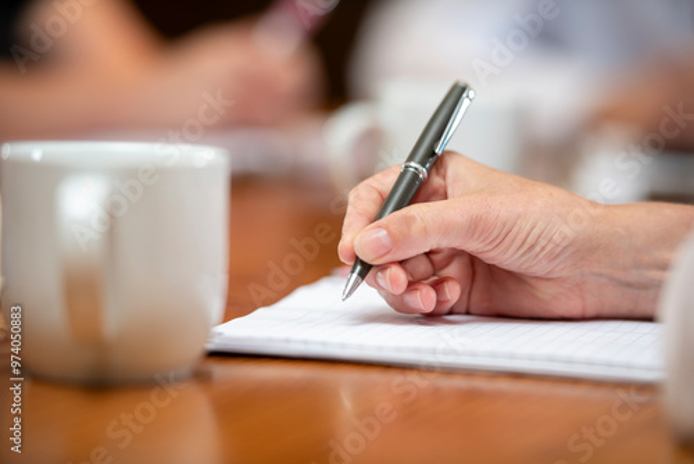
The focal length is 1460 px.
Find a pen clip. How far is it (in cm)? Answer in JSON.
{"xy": [454, 120], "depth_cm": 78.3}
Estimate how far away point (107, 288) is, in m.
0.592
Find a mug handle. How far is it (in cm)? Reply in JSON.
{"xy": [85, 253], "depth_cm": 58.9}
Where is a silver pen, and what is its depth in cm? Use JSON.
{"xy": [418, 166], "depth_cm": 76.4}
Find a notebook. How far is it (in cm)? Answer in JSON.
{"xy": [440, 339], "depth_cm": 67.9}
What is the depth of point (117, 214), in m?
0.591
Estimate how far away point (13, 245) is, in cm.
61.1
